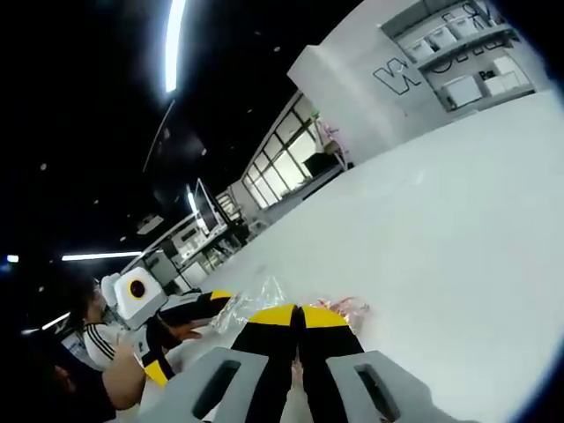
Along the camera's viewing axis, point (137, 219) is 12 feet out.
The camera is separated from point (368, 225) by 1 foot.
Out of point (329, 129) and point (417, 345), the one further from the camera is point (329, 129).
Measured from the camera, point (175, 286) is 14 feet away.
Between point (175, 286) and point (368, 225), the distance is 18 feet.
Point (397, 141) has a depth from the camera of 7 feet.
